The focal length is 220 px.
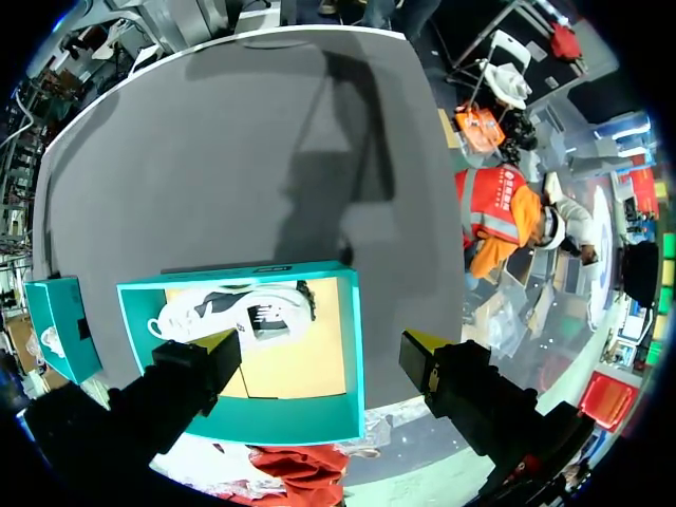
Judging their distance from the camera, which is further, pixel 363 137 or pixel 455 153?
pixel 455 153

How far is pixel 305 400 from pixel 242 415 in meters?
0.14

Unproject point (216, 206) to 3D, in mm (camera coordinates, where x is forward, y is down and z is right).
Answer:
(379, -85, -212)

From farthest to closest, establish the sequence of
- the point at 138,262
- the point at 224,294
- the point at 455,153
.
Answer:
the point at 455,153
the point at 138,262
the point at 224,294

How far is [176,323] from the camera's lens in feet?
0.98

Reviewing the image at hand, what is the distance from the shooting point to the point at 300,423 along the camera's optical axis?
0.32 metres

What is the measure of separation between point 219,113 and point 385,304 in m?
0.53

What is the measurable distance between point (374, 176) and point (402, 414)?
1406 millimetres

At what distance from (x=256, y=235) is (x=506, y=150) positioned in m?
1.91

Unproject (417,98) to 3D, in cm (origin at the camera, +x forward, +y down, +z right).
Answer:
(40.8, -36.1, 21.1)

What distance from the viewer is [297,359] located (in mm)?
396

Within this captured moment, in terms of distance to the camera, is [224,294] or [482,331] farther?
[482,331]

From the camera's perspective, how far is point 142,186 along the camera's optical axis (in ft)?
1.18

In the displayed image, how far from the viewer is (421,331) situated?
42.6 cm

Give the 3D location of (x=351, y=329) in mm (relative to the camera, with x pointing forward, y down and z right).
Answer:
(295, 107, 31)

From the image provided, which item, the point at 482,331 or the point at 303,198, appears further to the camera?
the point at 482,331

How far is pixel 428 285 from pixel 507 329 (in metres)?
1.64

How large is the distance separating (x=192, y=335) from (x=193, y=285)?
11.2cm

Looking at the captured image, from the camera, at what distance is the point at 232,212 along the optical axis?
383 mm

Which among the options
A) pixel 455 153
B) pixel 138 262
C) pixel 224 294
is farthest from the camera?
pixel 455 153

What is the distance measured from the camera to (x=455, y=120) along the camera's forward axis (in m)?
1.23

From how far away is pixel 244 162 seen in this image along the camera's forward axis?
1.250 ft

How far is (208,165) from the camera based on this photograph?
37.4cm
